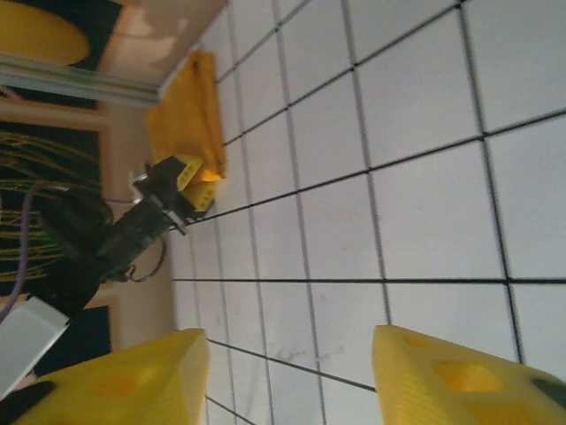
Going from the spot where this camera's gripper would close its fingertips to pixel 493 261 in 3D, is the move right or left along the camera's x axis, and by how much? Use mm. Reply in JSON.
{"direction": "right", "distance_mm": 142}

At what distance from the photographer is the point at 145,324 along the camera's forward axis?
702 mm

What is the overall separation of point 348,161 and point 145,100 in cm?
58.9

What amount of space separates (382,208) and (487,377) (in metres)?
0.247

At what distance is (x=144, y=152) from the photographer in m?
0.755

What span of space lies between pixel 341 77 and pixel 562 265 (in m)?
0.238

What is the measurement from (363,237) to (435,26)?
0.180m

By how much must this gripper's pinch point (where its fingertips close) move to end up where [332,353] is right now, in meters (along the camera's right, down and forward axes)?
(0.049, 0.108, 0.268)

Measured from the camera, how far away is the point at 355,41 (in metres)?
0.325

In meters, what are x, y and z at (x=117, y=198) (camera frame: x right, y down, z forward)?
(-0.338, -0.036, 0.709)

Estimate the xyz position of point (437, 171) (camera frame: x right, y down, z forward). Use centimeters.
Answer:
(11.8, -3.4, 26.6)

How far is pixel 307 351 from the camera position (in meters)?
0.391

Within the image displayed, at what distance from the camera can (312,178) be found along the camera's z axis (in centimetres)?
37.6

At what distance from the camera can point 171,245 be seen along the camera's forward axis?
0.705 meters

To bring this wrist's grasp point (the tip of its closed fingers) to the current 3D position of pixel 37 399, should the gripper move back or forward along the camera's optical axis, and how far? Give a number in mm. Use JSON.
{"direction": "back", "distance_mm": 34}

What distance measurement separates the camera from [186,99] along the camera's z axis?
21.88 inches

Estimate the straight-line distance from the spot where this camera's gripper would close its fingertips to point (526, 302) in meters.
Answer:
0.202

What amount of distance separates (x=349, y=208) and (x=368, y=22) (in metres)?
0.169

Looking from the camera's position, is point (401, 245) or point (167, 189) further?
point (167, 189)

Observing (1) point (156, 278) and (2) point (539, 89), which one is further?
(1) point (156, 278)

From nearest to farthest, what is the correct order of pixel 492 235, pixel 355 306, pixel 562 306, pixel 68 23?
pixel 562 306 < pixel 492 235 < pixel 355 306 < pixel 68 23

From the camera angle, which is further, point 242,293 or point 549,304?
point 242,293

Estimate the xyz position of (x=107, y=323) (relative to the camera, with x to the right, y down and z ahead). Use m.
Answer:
(-0.336, 0.206, 0.665)

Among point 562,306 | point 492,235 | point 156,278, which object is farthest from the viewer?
point 156,278

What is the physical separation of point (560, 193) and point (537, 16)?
11.0cm

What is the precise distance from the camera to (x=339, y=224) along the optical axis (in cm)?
34.7

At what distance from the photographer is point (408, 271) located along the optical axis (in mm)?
288
